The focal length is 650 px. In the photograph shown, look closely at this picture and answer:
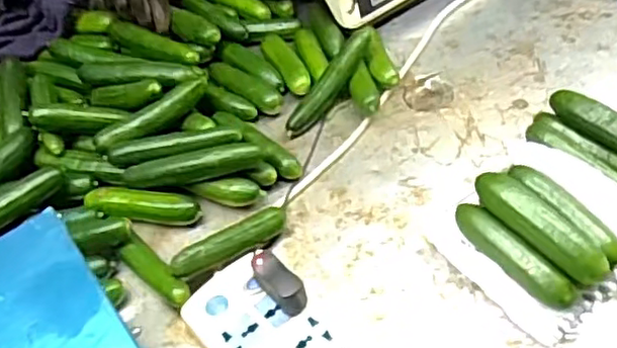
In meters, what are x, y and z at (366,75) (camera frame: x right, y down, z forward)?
(0.067, -0.114, 0.756)

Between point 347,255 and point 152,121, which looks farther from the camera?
point 152,121

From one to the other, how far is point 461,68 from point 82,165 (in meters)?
0.450

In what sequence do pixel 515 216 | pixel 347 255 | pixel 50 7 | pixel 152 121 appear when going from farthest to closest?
pixel 50 7, pixel 152 121, pixel 347 255, pixel 515 216

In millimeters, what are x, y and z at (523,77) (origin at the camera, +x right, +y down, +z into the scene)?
(252, -113, 765)

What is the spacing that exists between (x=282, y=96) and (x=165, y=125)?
0.463 ft

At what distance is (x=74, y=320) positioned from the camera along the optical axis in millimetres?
421

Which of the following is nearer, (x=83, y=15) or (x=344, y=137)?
(x=344, y=137)

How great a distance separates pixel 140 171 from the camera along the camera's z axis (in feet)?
2.243

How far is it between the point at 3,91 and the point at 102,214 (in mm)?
236

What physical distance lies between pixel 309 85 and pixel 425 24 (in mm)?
195

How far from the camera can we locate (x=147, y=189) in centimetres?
67.9

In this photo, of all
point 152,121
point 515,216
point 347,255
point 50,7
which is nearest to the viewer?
point 515,216

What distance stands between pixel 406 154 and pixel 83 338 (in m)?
0.404

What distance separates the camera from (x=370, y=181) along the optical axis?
27.15 inches

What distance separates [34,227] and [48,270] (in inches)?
1.61

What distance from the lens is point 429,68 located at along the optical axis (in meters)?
0.789

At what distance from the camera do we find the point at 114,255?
2.144 feet

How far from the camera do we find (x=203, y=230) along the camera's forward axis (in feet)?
2.217

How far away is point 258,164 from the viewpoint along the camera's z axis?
675mm

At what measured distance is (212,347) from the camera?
1.827 ft

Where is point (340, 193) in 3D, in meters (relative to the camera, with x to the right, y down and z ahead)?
(0.033, 0.021, 0.684)

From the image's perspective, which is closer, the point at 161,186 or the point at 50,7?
the point at 161,186
